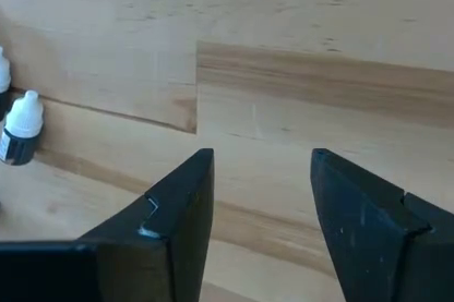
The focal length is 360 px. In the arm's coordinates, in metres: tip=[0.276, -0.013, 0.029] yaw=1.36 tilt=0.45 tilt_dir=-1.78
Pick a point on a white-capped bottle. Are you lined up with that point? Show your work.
White-capped bottle: pixel (18, 137)
Spot straight below the gripper: (306, 124)
Error right in the image: about -0.152 m
Error up in the image: about -0.029 m
Image right, in the arm's axes = (cos(yaw), sin(yaw)) = (cos(1.36), sin(1.36)) = (0.209, 0.978)
Image up, in the arm's axes = (-sin(yaw), cos(yaw)) = (-0.978, 0.209)
Move = error right * image right + error up * image up = -0.152 * (0.209, 0.978) + (-0.029) * (-0.978, 0.209) = (-0.003, -0.155) m
Goal = tip + move = (0.276, -0.013) + (-0.003, -0.155) = (0.273, -0.168) m
Distance to move = sqrt((-0.003)^2 + (-0.155)^2) = 0.155 m
Lined up (within 0.02 m)? 0.155 >= 0.02, so no
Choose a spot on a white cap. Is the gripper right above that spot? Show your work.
White cap: pixel (25, 116)
Spot straight below the gripper: (306, 124)
Error right in the image: about -0.148 m
Error up in the image: about -0.016 m (measured in the arm's xy plane; from this camera angle, the point appears above the landing spot)
Image right, in the arm's axes = (cos(yaw), sin(yaw)) = (cos(1.36), sin(1.36)) = (0.209, 0.978)
Image up, in the arm's axes = (-sin(yaw), cos(yaw)) = (-0.978, 0.209)
Move = error right * image right + error up * image up = -0.148 * (0.209, 0.978) + (-0.016) * (-0.978, 0.209) = (-0.015, -0.148) m
Goal = tip + move = (0.276, -0.013) + (-0.015, -0.148) = (0.261, -0.161) m
Distance to move = sqrt((-0.015)^2 + (-0.148)^2) = 0.149 m
Lined up (within 0.02 m)? 0.149 >= 0.02, so no
